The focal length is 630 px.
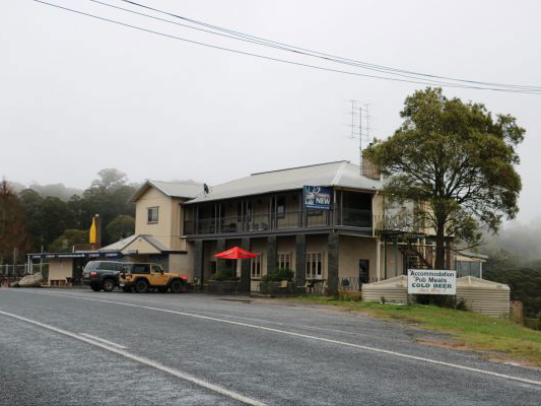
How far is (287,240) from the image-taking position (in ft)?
134

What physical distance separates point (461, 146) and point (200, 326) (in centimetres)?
1852

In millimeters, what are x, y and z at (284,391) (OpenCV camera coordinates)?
(168, 2217, 7400)

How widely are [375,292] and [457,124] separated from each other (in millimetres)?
8837

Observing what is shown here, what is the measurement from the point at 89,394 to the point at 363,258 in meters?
32.1

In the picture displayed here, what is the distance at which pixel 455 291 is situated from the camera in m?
26.3

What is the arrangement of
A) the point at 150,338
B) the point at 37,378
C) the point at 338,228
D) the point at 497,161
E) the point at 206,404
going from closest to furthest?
the point at 206,404 → the point at 37,378 → the point at 150,338 → the point at 497,161 → the point at 338,228

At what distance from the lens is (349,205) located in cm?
3792

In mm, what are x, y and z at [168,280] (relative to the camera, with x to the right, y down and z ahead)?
(-6317, 4836, 39280)

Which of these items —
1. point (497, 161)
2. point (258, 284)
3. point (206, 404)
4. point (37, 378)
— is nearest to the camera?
point (206, 404)

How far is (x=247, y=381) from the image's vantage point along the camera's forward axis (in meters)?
7.98

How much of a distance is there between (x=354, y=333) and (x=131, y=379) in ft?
25.0

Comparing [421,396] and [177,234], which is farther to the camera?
[177,234]

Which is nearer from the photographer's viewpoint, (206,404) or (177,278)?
(206,404)

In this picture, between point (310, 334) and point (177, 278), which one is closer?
point (310, 334)

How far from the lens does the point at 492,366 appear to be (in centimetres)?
1008

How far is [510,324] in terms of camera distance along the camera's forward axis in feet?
87.6

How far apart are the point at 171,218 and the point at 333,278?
1713 centimetres

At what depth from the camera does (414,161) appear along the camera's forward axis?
1187 inches

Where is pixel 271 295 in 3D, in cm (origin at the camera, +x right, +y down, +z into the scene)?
(6, 510, 3450)

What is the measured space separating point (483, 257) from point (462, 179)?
1818cm

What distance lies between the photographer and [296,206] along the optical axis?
1573 inches

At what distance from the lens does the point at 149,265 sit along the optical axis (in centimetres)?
3792
